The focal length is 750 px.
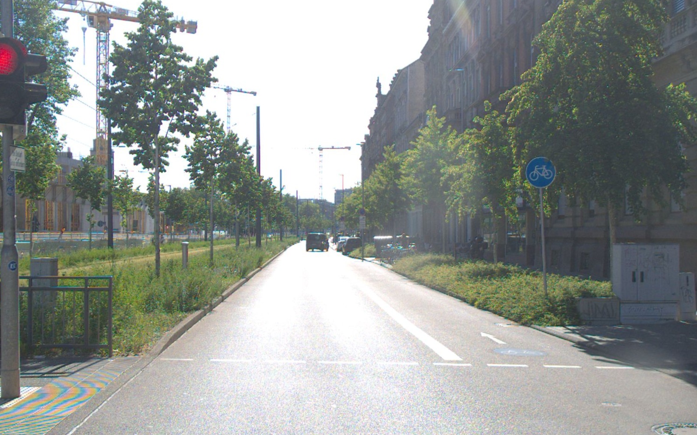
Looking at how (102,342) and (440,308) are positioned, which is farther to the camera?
(440,308)

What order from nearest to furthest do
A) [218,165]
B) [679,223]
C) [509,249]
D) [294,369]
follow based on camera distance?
[294,369], [679,223], [218,165], [509,249]

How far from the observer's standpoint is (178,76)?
16.0 metres

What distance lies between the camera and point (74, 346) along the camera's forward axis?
30.3ft

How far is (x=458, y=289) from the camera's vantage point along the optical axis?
21634 millimetres

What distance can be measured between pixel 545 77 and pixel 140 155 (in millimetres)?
8897

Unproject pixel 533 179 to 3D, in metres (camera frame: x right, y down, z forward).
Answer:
(3.75, -0.73, 15.46)

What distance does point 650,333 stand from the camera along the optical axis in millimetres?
12433

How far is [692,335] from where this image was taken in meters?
12.1

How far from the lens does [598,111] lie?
15.8m

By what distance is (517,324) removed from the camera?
48.1 feet

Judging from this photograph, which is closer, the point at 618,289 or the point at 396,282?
the point at 618,289

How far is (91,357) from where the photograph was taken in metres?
9.29

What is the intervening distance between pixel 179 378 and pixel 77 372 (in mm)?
1143

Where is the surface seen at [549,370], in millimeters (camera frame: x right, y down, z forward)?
(2406, 1749, 9109)

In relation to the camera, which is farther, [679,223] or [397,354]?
[679,223]

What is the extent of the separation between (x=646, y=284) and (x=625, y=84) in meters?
4.19

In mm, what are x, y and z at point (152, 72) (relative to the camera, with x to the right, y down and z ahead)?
(-4138, -2916, 15828)

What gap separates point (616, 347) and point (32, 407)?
824cm

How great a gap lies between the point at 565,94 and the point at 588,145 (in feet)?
5.94

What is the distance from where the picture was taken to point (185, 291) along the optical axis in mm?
14301

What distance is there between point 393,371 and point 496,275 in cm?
1414

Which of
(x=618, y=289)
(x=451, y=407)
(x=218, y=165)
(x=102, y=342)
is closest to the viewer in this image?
(x=451, y=407)
